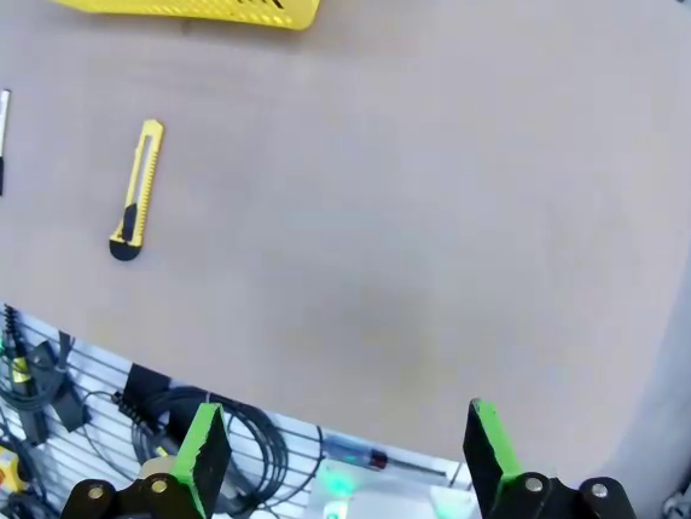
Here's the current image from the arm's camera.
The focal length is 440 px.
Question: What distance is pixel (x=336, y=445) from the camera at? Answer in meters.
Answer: Roughly 0.564 meters from the viewpoint.

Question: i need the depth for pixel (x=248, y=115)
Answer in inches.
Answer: Around 15.7 inches.

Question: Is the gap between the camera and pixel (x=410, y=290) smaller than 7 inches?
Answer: No

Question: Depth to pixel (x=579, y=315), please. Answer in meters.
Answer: The depth is 0.395 meters.

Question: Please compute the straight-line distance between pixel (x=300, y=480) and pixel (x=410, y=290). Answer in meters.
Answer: Roughly 0.360 meters in a straight line.

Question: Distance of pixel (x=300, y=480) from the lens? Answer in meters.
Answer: The camera is 0.577 meters from pixel (x=300, y=480).

